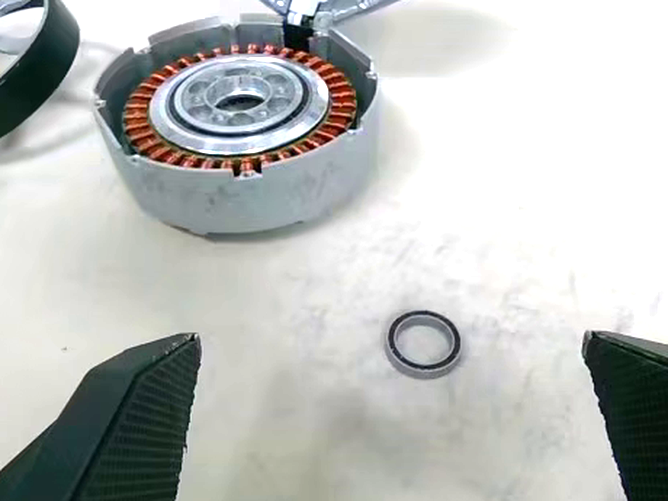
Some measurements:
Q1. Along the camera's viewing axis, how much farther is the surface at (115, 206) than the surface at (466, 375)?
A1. About 2.0 inches further away.

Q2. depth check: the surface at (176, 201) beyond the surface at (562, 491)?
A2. yes

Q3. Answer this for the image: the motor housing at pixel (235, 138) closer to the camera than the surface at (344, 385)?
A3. no

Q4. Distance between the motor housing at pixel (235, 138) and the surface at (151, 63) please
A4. About 2.3 inches apart.

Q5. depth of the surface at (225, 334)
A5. That's 6.3 inches.

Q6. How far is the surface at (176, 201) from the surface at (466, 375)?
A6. 3.8 inches or so.

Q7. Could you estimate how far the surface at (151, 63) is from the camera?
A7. It's 8.3 inches away.

